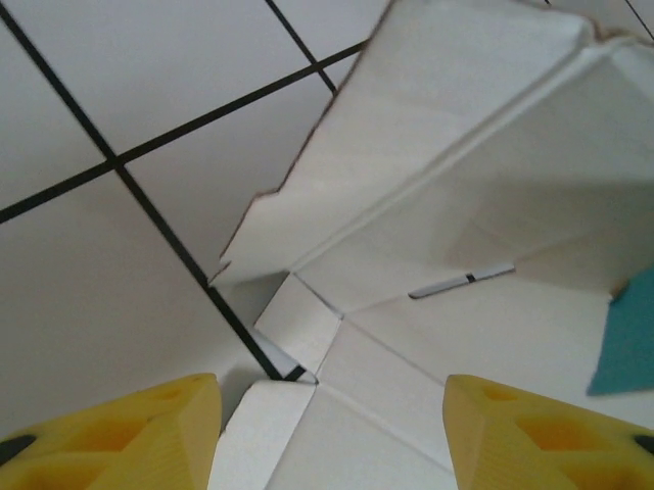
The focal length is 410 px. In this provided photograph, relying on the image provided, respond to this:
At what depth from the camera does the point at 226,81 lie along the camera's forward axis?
0.553ft

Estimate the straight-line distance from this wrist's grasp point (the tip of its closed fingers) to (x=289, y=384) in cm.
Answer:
5.8

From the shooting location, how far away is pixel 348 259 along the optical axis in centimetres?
12.1

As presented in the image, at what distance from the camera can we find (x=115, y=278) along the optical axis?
0.135 m

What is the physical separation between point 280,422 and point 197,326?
0.148 ft

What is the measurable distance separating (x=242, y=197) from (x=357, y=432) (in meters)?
0.100

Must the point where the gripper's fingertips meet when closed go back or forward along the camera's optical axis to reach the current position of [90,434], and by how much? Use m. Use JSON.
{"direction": "back", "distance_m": 0.025}

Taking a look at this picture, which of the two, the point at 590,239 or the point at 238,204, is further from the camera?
the point at 238,204

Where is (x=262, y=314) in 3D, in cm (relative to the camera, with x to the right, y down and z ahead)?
(-2.3, 2.5, 15.0)

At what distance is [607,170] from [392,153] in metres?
0.033

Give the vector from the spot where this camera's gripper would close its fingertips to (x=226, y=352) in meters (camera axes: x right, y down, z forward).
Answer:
(-0.036, 0.003, 0.048)

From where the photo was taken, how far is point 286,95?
0.178 m

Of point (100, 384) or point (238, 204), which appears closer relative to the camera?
point (100, 384)

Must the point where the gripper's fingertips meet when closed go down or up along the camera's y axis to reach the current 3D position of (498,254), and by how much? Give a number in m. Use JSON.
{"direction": "up", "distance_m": 0.032}

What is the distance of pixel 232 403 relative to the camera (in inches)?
5.46

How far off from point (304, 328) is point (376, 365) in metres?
0.034

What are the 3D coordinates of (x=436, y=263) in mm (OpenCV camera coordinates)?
(29, 4, 105)

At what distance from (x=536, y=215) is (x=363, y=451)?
116 millimetres

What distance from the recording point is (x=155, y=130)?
0.499 feet

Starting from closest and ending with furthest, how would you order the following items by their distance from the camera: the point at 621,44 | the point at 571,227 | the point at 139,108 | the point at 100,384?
the point at 621,44 < the point at 571,227 < the point at 100,384 < the point at 139,108

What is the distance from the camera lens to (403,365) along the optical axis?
167mm

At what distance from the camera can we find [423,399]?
16.7 centimetres

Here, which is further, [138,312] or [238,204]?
[238,204]

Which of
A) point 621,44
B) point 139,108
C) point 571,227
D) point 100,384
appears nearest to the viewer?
point 621,44

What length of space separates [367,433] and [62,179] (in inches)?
5.61

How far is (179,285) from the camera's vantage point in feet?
0.465

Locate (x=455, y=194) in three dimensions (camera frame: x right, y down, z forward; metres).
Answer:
(0.025, -0.010, 0.078)
